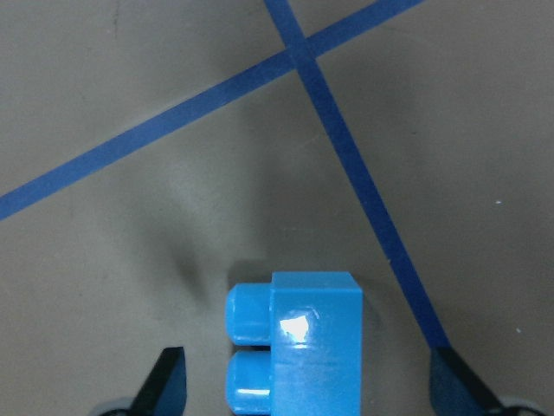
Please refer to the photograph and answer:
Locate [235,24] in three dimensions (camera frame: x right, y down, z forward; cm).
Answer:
(-2.0, -7.9, 17.4)

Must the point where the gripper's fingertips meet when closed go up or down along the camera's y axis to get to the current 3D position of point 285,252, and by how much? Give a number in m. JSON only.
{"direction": "up", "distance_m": 0.038}

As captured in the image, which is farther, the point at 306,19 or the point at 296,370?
the point at 306,19

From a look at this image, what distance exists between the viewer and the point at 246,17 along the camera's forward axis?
0.174 m

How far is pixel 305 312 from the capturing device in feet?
0.493

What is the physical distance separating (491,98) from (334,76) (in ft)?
0.226

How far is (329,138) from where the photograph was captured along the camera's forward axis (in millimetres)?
177

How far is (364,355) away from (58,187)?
161 mm

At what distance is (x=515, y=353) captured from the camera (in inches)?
7.32

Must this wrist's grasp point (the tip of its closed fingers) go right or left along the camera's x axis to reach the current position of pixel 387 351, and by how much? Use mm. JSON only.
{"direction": "right", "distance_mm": 38}

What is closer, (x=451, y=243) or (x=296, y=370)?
(x=296, y=370)

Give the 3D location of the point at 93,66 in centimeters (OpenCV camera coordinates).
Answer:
(-8.2, -6.2, 17.5)

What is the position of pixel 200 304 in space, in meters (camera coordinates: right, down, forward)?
(-0.038, 0.045, 0.187)

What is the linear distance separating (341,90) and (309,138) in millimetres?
25

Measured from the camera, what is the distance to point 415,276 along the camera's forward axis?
184 millimetres

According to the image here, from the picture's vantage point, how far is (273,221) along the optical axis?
0.595 feet

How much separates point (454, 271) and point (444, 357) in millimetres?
55

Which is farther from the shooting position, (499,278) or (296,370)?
(499,278)

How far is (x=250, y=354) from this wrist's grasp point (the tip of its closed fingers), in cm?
3.2

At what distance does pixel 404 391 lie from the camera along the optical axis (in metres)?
0.187

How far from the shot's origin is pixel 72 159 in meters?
0.180

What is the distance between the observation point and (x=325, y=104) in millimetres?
175

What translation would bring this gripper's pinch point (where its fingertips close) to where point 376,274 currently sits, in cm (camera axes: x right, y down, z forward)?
(3.3, -2.7, 2.5)

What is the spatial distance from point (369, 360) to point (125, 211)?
132 millimetres

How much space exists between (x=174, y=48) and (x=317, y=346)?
0.451 feet
